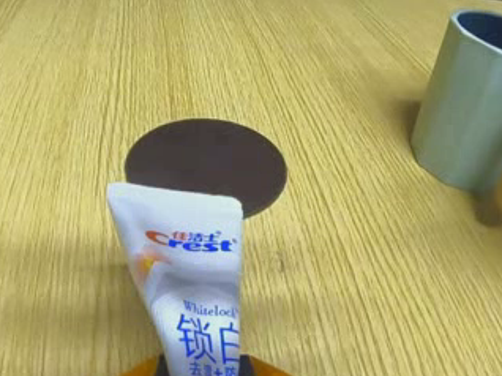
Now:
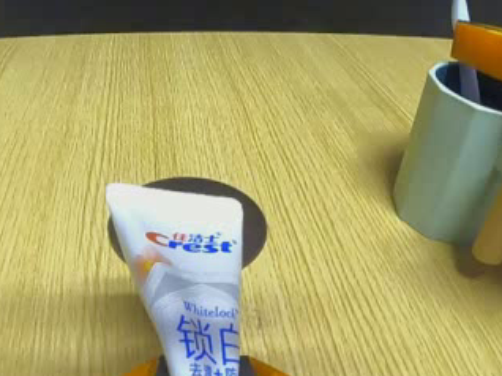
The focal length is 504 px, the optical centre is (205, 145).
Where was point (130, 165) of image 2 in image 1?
[144, 106]
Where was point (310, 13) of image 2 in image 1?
out of view
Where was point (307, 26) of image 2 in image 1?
out of view
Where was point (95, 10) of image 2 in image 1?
out of view
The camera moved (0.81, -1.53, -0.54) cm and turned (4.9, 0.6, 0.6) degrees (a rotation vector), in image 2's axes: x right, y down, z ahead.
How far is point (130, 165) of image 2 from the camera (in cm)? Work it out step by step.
Match in image 1: (144, 106)
Lens distortion: too large to triangulate
Depth by eye ≈ 37.5 cm
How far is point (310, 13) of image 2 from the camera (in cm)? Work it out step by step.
Match in image 1: out of view, so can't triangulate
Depth by eye ≈ 64.6 cm
